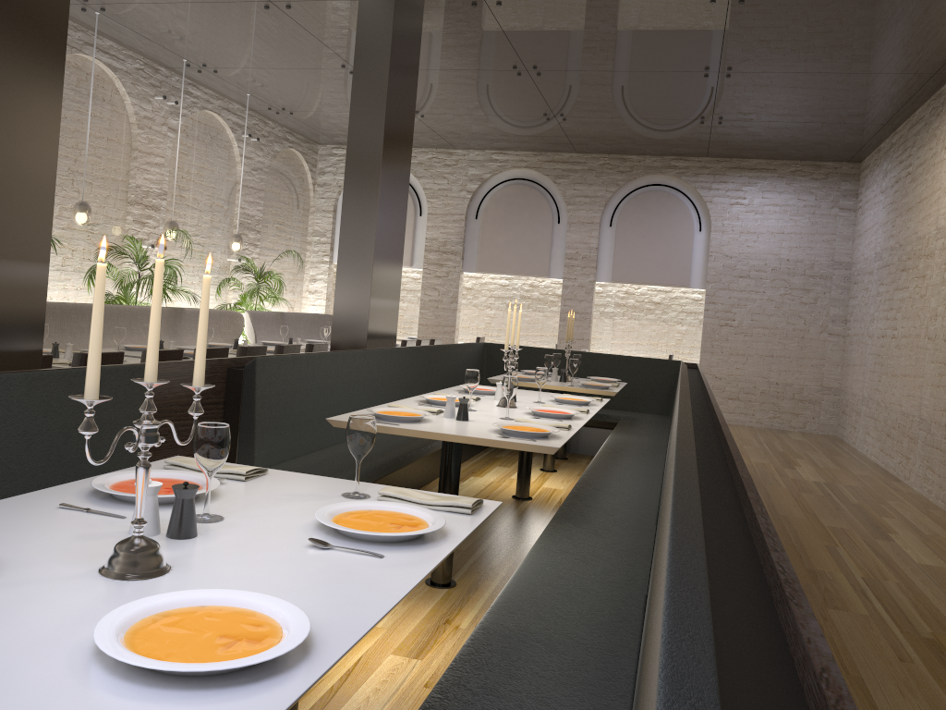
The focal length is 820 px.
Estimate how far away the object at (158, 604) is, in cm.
127.5
